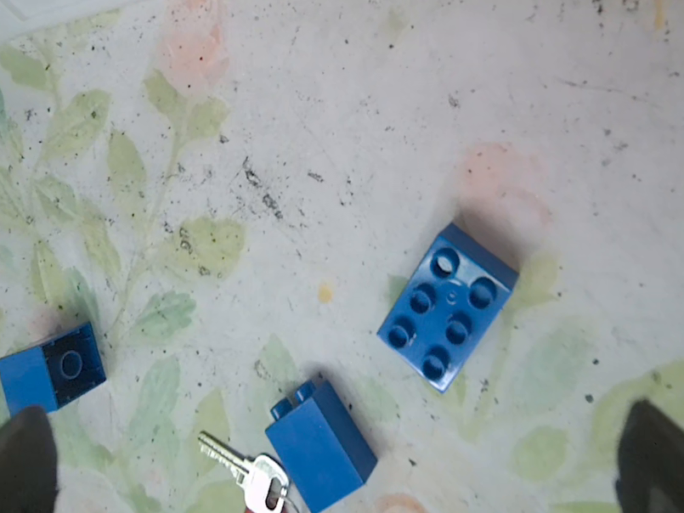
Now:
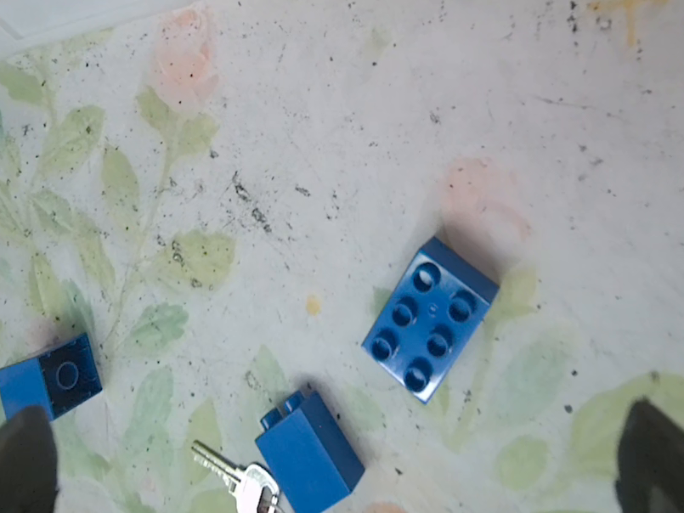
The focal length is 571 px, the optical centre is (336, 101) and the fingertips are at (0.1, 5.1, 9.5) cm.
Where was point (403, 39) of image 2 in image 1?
[421, 21]
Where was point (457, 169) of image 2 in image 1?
[476, 154]
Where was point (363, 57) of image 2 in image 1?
[379, 39]
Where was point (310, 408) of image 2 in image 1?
[322, 398]
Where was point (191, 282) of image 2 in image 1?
[199, 270]
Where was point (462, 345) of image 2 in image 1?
[481, 333]
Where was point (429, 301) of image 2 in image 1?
[448, 288]
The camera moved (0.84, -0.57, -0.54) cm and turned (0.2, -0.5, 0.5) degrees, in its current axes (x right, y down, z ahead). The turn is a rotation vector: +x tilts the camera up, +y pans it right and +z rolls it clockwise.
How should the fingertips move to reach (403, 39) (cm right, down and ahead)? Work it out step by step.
In image 1: (421, 21)
Lens distortion: small
With the camera's turn undone = (421, 21) rotated by (-0.2, 0.5, -0.5) degrees = (425, 22)
Disparity in x = 425 - 403 = 22 px
Pixels from centre = 425 - 336 = 89 px
Depth = (focal length * move right - pixels from centre * move ahead) / disparity = (571 * 0.84 - 89 * (-0.54)) / 22 = (479.64 - (-48.06)) / 22 = 527.7 / 22 = 24.0 cm
Right of the camera ~ 2.8 cm
Down from the camera ~ -2.4 cm
Offset = (right, down, depth) - fingertips = (2.8, -2.4, 24.0) - (0.1, 5.1, 9.5) = (2.7, -7.5, 14.5) cm
Between the fingers? no
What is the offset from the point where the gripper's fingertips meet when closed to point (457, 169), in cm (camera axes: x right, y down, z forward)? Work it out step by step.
In image 1: (476, 154)
Lens distortion: small
With the camera's turn undone = (476, 154) rotated by (-0.2, 0.5, -0.5) degrees = (482, 155)
Disparity in x = 482 - 457 = 25 px
Pixels from centre = 482 - 336 = 146 px
Depth = (focal length * move right - pixels from centre * move ahead) / disparity = (571 * 0.84 - 146 * (-0.54)) / 25 = (479.64 - (-78.84)) / 25 = 558.48 / 25 = 22.3 cm
Right of the camera ~ 4.8 cm
Down from the camera ~ 2.5 cm
Offset = (right, down, depth) - fingertips = (4.8, 2.5, 22.3) - (0.1, 5.1, 9.5) = (4.7, -2.6, 12.8) cm
Between the fingers? no
